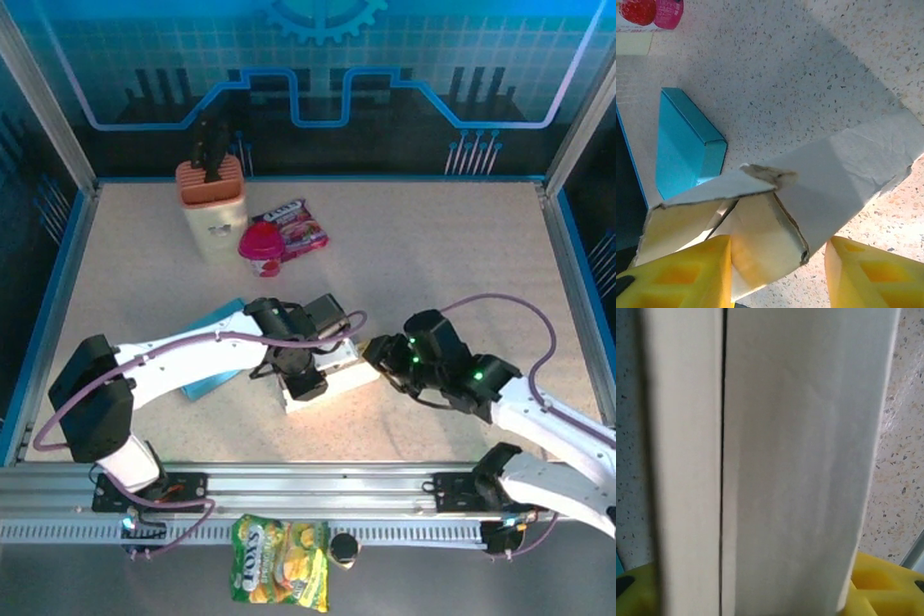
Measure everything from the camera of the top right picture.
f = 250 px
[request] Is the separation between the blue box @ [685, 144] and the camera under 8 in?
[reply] no
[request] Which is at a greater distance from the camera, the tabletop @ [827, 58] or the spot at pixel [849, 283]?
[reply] the tabletop @ [827, 58]
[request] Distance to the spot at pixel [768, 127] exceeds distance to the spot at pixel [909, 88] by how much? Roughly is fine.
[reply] 4 in
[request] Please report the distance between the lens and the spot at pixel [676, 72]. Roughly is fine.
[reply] 15 in
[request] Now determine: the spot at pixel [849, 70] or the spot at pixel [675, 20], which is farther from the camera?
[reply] the spot at pixel [675, 20]
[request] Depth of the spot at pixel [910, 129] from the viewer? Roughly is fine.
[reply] 6 in
